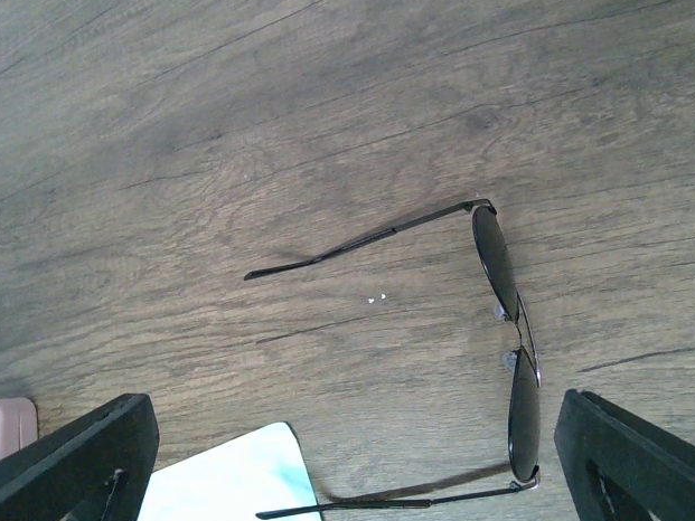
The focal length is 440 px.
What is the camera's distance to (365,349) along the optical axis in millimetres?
264

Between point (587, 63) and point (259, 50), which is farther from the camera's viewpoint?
point (259, 50)

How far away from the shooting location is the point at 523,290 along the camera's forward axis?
0.790 feet

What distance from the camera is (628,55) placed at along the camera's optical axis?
0.243m

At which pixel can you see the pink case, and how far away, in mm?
(11, 423), 324 mm

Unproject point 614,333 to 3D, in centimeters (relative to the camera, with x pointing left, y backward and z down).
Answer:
(-13.8, -22.3, 3.8)

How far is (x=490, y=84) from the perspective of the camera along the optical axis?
10.47 inches

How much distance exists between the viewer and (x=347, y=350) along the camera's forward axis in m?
0.268

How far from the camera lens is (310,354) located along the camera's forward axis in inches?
10.82

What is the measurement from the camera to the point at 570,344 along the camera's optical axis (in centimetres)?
22.9

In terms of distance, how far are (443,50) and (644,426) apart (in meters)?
0.264

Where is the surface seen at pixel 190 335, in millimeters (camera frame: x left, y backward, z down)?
(110, -306, 53)

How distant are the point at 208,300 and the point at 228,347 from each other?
0.037 m

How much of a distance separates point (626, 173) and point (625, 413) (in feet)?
0.655

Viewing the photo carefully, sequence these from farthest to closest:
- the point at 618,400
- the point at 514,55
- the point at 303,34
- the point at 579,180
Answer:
1. the point at 303,34
2. the point at 514,55
3. the point at 579,180
4. the point at 618,400

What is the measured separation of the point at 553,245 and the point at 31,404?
396mm

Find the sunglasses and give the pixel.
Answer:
(494, 258)

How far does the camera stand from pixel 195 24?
355 mm

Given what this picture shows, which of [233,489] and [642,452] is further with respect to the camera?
[233,489]
